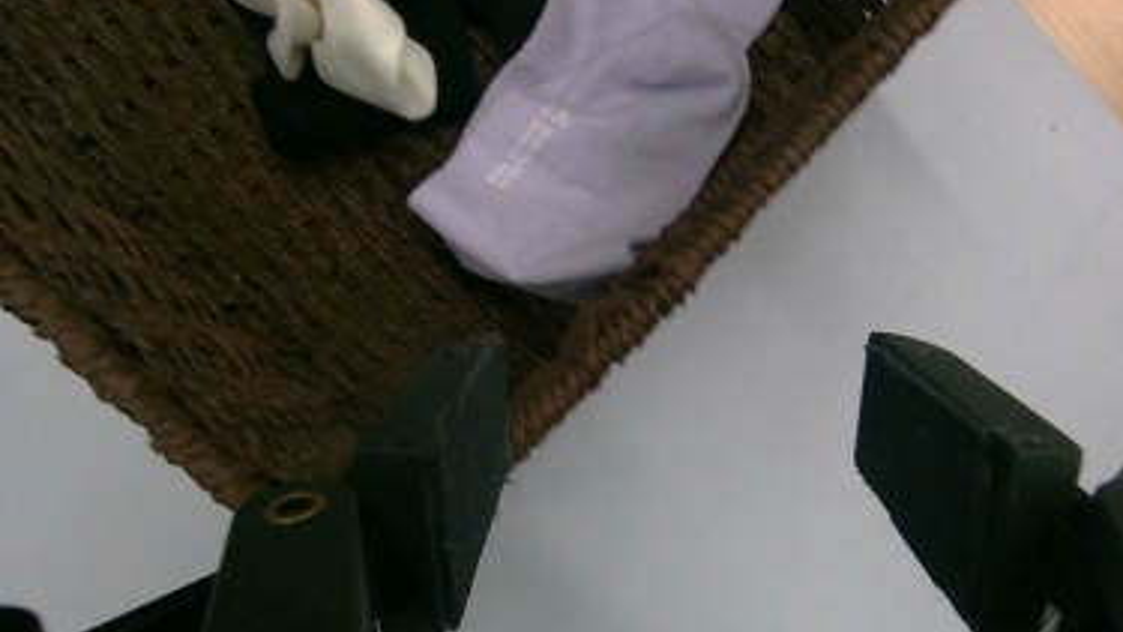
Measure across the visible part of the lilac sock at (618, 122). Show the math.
True size ≈ 8.3 cm
Edge pixels: (520, 55), (702, 181)
Size in pixels = √((702 - 520)² + (181 - 55)²) = 221 px
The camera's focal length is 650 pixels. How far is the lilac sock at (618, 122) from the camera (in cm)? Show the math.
Distance = focal length × true size / size in pixels = 650 × 8.3 / 221 = 24.4 cm
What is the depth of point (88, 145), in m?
0.240
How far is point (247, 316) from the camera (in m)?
0.239
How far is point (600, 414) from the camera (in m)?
0.260
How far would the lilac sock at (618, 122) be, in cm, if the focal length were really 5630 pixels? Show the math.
Distance = focal length × true size / size in pixels = 5630 × 8.3 / 221 = 211.4 cm
